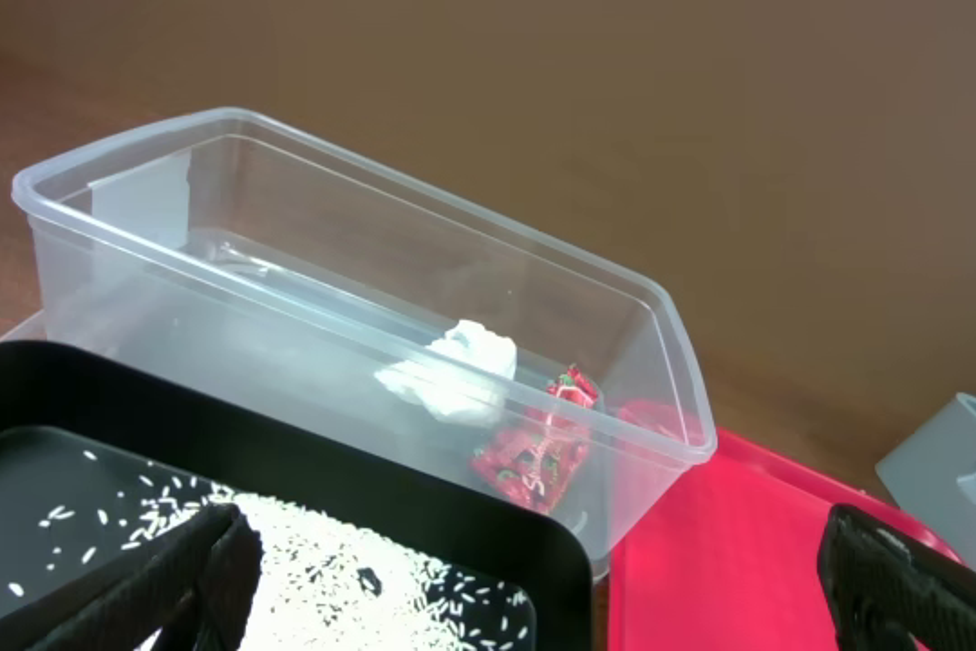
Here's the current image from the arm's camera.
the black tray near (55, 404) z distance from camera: 0.254 metres
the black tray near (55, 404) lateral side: left
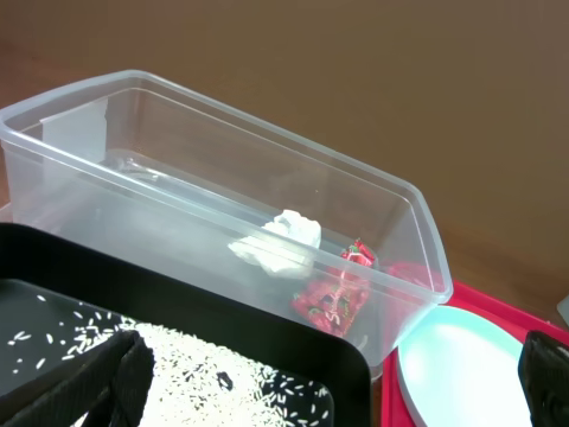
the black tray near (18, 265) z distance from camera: 0.254 metres
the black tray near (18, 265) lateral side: left
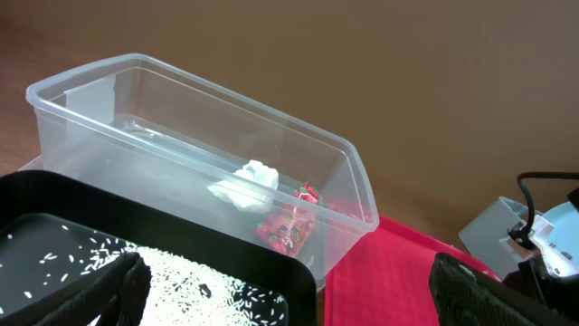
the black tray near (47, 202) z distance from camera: 0.254 metres
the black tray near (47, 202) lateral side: left
